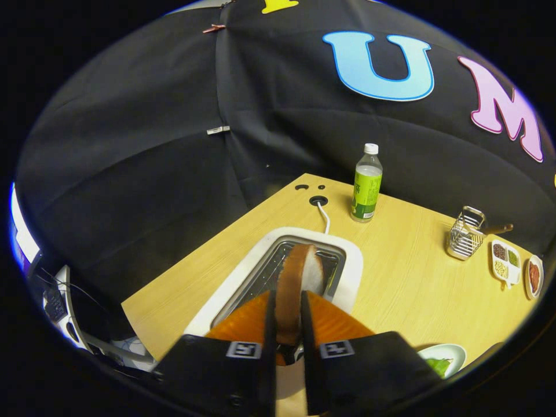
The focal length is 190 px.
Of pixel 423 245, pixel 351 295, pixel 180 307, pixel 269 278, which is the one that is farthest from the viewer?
pixel 423 245

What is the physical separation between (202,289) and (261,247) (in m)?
0.22

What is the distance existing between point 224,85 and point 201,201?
54.3 cm

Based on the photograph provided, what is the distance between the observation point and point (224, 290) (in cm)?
15.3

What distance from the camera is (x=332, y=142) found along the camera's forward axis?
1.892 ft

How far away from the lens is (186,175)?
0.63 m

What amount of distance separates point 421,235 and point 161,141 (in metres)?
0.83

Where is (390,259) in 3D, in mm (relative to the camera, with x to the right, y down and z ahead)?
(227, 117, 326)

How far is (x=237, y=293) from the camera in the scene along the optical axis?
151 mm

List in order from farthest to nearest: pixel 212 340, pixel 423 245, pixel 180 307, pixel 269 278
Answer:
pixel 423 245 > pixel 180 307 > pixel 269 278 > pixel 212 340

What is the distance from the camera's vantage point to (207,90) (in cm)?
54.8

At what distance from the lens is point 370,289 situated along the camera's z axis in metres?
0.28

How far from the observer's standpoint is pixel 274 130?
673 mm

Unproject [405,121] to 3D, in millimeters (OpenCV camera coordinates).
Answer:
(346, -284, 388)

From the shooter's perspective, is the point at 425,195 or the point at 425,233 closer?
the point at 425,233

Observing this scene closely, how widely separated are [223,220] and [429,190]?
0.81m

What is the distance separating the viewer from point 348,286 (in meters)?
0.14

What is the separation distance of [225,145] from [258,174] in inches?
8.04

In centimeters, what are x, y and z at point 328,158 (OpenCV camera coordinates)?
(17.5, -20.1, 63.0)

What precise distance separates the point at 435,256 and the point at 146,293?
0.65 meters

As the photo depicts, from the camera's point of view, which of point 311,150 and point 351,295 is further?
point 311,150

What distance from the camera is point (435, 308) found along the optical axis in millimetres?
200
